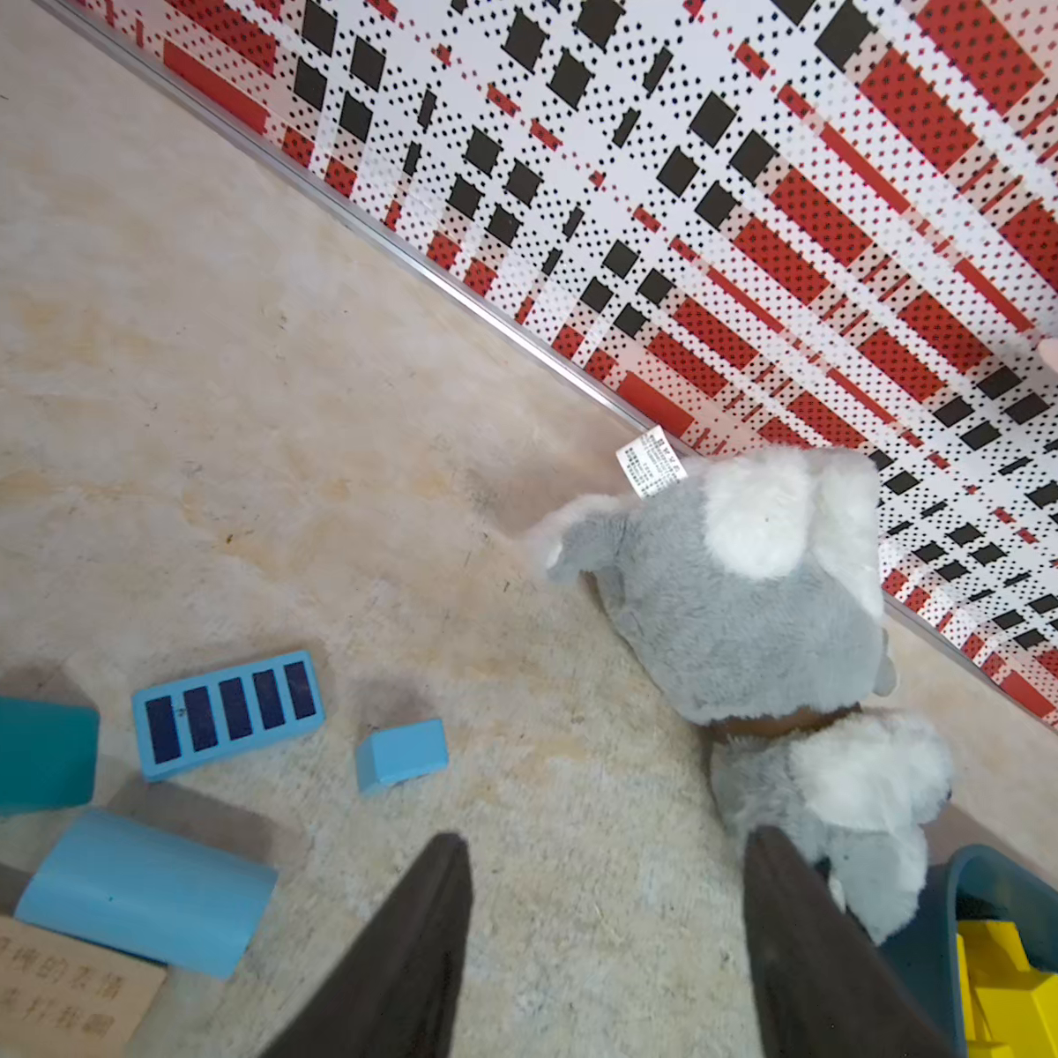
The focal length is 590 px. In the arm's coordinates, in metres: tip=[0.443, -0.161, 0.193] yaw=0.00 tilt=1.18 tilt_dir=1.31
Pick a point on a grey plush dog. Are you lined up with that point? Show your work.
Grey plush dog: pixel (746, 585)
Going straight down, the gripper lands at: (341, 934)
Offset right in the picture ≈ 0.129 m
Offset up in the picture ≈ 0.128 m
Picture right, in the arm's axes = (cos(yaw), sin(yaw)) = (cos(0.00), sin(0.00)) = (1.000, 0.000)
Picture up, in the arm's axes = (-sin(yaw), cos(yaw)) = (0.000, 1.000)
Move = offset right × picture right + offset up × picture up = 0.129 × (1.000, 0.000) + 0.128 × (0.000, 1.000) = (0.129, 0.128) m
Target = tip + move = (0.443, -0.161) + (0.129, 0.128) = (0.572, -0.033) m
Length of the move = √(0.129² + 0.128²) = 0.182 m
Lined up (within 0.02 m)? 0.182 ≥ 0.02, so no
